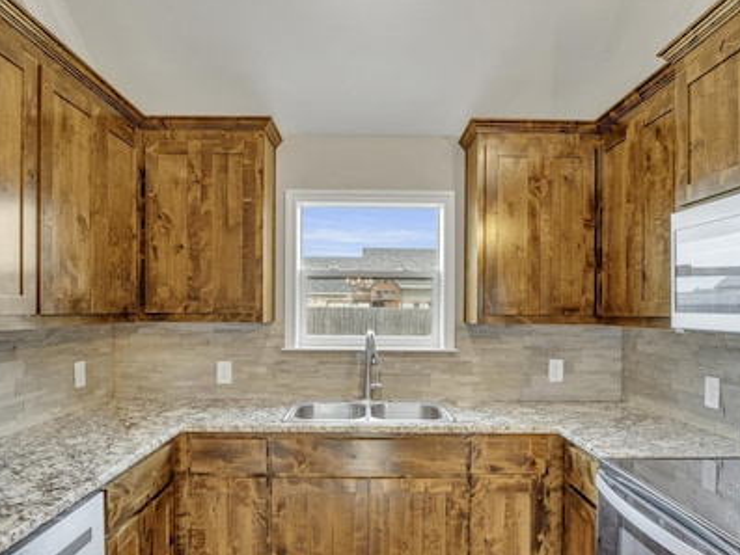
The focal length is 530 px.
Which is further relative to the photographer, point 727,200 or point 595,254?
point 595,254

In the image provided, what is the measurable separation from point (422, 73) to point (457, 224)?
832 millimetres

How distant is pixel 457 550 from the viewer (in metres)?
2.31

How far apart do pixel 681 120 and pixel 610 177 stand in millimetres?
683

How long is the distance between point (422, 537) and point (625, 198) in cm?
180

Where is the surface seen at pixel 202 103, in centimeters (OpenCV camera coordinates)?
(-89, -92, 289)

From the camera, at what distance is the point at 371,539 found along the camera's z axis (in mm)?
2303

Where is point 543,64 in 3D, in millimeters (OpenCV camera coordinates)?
(869, -1059, 2734)

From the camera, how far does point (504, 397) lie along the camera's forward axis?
2992 mm

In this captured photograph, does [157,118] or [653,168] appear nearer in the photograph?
[653,168]

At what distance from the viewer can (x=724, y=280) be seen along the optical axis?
5.23 ft

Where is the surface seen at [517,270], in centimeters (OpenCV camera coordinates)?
(76, -3, 273)

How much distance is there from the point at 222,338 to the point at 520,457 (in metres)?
1.72

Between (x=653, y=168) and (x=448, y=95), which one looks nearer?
(x=653, y=168)

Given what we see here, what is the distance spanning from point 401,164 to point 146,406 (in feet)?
6.35

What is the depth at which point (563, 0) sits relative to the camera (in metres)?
2.50

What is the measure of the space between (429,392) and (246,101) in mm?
1875

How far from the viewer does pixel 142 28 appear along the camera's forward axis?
260 cm

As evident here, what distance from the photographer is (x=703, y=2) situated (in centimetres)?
241

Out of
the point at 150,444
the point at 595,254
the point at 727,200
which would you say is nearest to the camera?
the point at 727,200

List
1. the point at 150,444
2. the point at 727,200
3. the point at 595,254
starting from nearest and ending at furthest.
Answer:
the point at 727,200
the point at 150,444
the point at 595,254

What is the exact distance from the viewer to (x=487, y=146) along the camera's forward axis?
2763 millimetres

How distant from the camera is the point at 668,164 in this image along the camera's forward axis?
212 centimetres
